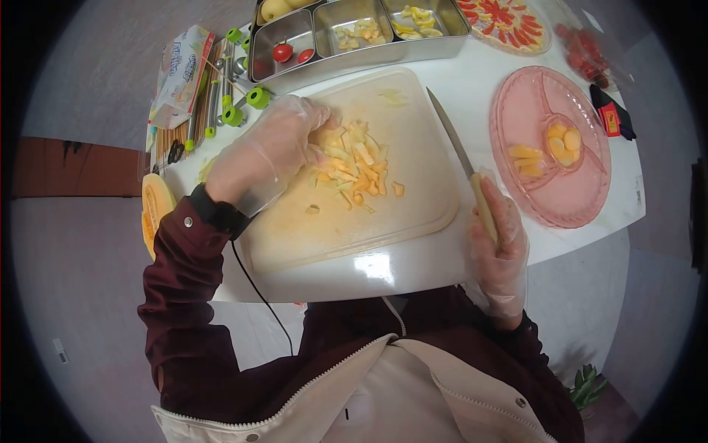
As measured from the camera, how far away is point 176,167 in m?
0.369

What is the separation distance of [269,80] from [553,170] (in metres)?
0.427

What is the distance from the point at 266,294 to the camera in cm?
34.0

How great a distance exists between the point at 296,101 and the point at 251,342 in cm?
151.1

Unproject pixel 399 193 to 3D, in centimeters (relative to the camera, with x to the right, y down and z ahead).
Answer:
(5.0, -2.8, 28.3)

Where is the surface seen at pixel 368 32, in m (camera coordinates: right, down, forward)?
(0.014, -0.294, 0.277)

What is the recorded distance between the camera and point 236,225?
244 millimetres

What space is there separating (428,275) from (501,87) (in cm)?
28.8

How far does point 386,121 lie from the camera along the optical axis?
0.933 ft

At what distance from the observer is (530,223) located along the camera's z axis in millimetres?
255

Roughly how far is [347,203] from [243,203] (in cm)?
13.2

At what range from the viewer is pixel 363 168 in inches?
11.33

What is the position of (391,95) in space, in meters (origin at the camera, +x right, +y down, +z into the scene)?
(0.044, -0.167, 0.282)

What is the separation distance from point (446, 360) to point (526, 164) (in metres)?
0.269

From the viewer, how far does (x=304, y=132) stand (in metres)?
0.235

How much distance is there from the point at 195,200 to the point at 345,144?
0.200 meters

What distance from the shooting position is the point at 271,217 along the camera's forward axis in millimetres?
317

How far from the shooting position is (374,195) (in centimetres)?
28.5
